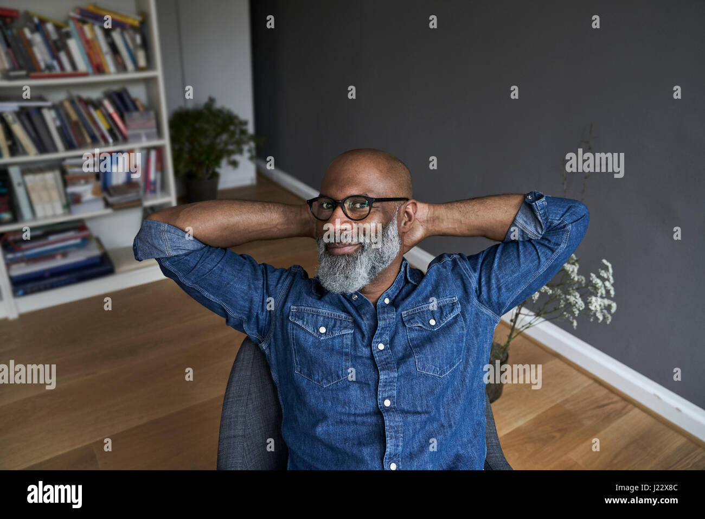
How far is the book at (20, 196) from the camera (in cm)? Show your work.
Edge pixels: (13, 165), (28, 221)
True size ~ 29.3 cm
Size in pixels = sqrt((28 - 13)**2 + (221 - 165)**2) = 58 px
Focal length ~ 560 px
Depth = focal length * true size / size in pixels = 560 * 29.3 / 58 = 282.9 cm
